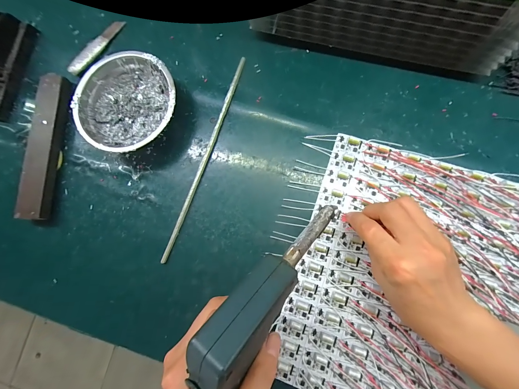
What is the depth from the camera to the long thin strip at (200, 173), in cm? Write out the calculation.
Edges: (244, 58), (163, 264)
True size across the view ≈ 27.9 cm
Apparent size = sqrt((244 - 163)^2 + (264 - 58)^2) = 221 px
Focal length ≈ 240 px
Depth = focal length * true size / apparent size = 240 * 27.9 / 221 = 30.3 cm
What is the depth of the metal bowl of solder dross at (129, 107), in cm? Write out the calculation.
Edges: (71, 101), (176, 101)
True size across the view ≈ 13.3 cm
Apparent size = 176 - 71 = 105 px
Depth = focal length * true size / apparent size = 240 * 13.3 / 105 = 30.4 cm
